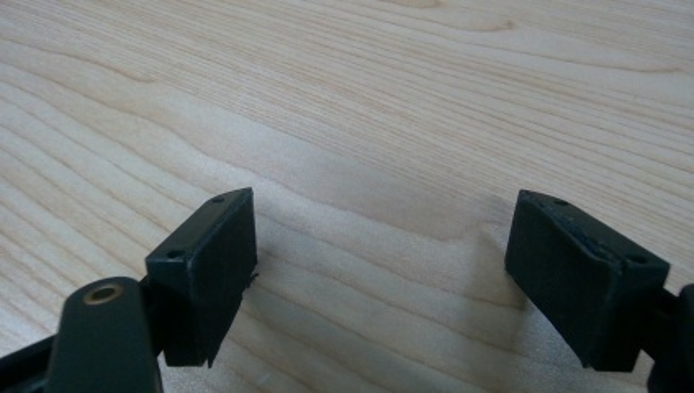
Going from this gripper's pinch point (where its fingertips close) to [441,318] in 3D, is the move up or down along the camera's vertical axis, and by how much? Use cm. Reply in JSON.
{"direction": "down", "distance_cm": 2.7}

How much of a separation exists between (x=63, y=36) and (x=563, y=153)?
20.6cm

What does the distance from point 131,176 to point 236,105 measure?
0.143 ft

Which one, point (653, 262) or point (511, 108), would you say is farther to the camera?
point (511, 108)

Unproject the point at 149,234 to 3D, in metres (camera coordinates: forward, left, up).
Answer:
(0.109, 0.060, -0.012)

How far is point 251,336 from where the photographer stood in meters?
0.095

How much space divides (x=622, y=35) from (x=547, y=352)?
0.141m

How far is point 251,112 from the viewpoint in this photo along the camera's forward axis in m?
0.131

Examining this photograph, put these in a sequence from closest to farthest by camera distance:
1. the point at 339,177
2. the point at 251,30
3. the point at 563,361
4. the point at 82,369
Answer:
the point at 82,369 → the point at 563,361 → the point at 339,177 → the point at 251,30

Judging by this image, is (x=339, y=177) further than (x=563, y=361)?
Yes

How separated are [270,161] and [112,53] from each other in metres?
0.090

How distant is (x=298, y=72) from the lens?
0.141m

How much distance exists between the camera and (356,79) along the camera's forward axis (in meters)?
0.139

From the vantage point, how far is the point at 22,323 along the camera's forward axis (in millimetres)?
97

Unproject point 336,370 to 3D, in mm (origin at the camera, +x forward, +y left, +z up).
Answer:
(91, 3, -45)

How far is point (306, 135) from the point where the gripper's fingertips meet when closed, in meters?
0.039

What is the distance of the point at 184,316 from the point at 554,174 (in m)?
0.116

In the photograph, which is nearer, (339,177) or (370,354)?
(370,354)

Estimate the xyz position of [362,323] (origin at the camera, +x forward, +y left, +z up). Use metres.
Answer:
(0.096, -0.004, -0.034)

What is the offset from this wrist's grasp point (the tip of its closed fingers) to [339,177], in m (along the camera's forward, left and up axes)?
(0.005, 0.011, 0.013)

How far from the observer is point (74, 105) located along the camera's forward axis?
0.134m

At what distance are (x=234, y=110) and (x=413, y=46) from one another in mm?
77

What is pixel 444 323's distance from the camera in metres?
0.096

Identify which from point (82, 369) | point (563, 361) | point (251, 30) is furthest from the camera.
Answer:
point (251, 30)

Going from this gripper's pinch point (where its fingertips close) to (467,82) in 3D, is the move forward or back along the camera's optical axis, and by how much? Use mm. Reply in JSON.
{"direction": "forward", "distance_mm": 26}

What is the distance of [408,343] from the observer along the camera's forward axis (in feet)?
0.307

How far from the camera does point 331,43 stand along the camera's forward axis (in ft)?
0.488
